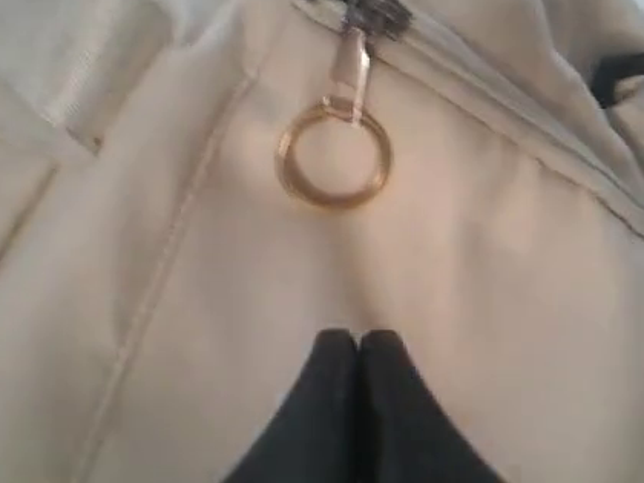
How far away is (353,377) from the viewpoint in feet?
0.331

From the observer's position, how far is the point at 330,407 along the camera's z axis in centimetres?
9.3

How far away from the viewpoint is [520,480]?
204 mm

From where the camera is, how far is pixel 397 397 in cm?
9.5

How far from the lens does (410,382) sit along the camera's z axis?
10.0cm

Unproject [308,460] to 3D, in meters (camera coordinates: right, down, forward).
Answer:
(-0.001, 0.023, 0.082)

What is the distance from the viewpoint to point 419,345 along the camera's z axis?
208 millimetres

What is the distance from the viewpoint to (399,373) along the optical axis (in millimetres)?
102

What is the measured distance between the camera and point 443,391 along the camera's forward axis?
0.677ft

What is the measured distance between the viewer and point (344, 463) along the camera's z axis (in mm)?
85
